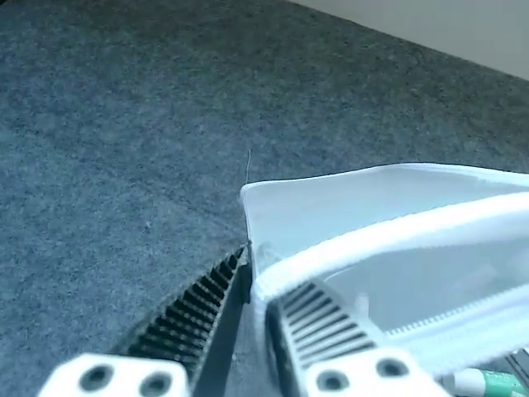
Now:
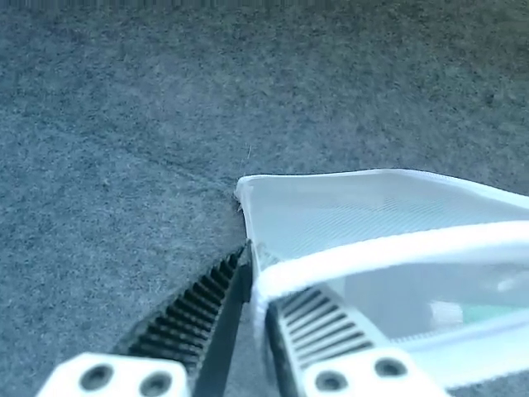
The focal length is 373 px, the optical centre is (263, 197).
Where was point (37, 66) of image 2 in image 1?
[97, 119]
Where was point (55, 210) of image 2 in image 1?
[100, 247]
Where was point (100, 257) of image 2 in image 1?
[137, 294]
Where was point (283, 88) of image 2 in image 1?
[312, 151]
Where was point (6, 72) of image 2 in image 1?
[69, 122]
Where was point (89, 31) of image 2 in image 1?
[145, 92]
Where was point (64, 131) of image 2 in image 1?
[114, 177]
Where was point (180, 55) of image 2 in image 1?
[222, 118]
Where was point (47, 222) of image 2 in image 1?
[91, 258]
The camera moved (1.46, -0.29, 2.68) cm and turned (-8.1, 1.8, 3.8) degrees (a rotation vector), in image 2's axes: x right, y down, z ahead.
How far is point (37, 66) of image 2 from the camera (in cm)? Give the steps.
Same point in image 1: (97, 119)
Lens distortion: small
Without the rotation = (97, 119) rotated by (8.1, -1.8, -3.8) degrees = (69, 73)
Parallax in x = 69 − 37 = 32 px
Pixels from centre = 69 − 263 = -194 px
Depth = (focal length × move right − pixels from centre × move ahead) / parallax = (373 × 1.46 − (-194) × 2.68) / 32 = (544.58 − (-519.92)) / 32 = 1064.5 / 32 = 33.3 cm
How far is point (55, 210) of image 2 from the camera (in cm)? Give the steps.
Same point in image 1: (100, 247)
Lens distortion: small
Without the rotation = (100, 247) rotated by (8.1, -1.8, -3.8) degrees = (90, 205)
Parallax in x = 90 − 55 = 35 px
Pixels from centre = 90 − 263 = -173 px
Depth = (focal length × move right − pixels from centre × move ahead) / parallax = (373 × 1.46 − (-173) × 2.68) / 35 = (544.58 − (-463.64)) / 35 = 1008.22 / 35 = 28.8 cm
